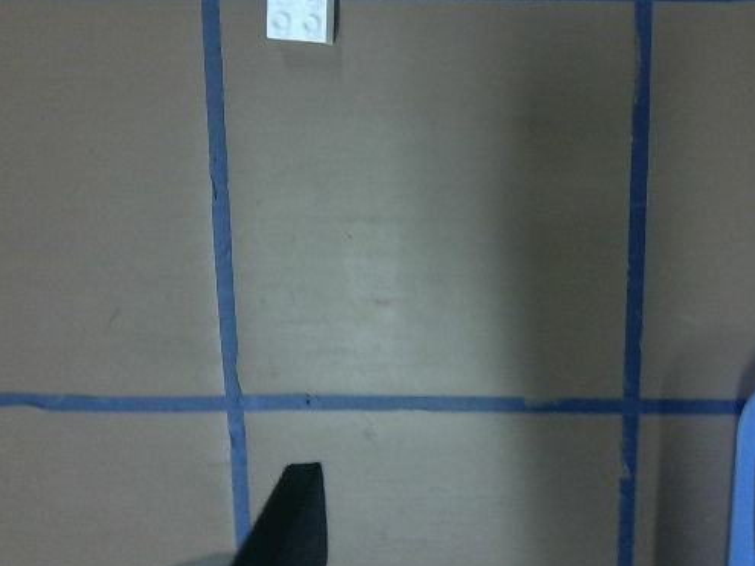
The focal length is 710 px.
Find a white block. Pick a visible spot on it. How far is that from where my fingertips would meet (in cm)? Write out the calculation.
Where the fingertips would meet: pixel (534, 474), depth: about 16.0 cm
White block: pixel (298, 3), depth: about 37.6 cm
Forward = object depth - fingertip depth = 37.6 - 16.0 = 21.6 cm
Right of the fingertips: about -10.9 cm
Down from the fingertips: about -17.3 cm
Straight-line distance = sqrt(forward^2 + right^2 + down^2) = sqrt(21.6^2 + (-10.9)^2 + (-17.3)^2) = 29.7 cm
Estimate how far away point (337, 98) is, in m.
0.402
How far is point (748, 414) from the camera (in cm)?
39.4
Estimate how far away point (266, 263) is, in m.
0.418
